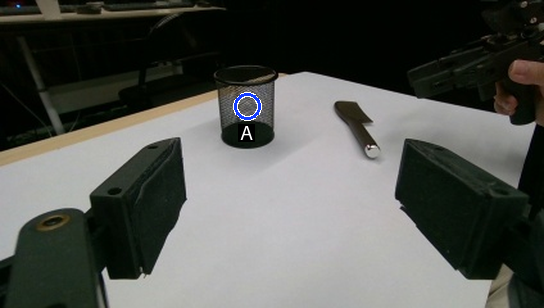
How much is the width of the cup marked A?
Looks like 0.075m.
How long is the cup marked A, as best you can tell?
around 0.125m
